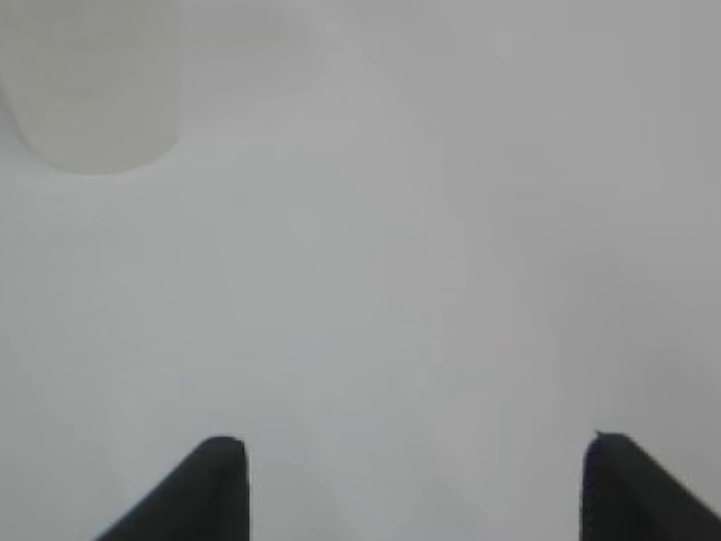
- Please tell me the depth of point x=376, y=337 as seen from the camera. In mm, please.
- 262 mm
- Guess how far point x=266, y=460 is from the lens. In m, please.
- 0.233 m
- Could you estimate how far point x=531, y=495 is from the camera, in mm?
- 233 mm
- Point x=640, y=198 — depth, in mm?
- 313 mm
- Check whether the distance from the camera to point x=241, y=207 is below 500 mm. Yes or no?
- yes
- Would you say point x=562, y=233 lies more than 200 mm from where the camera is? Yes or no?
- yes
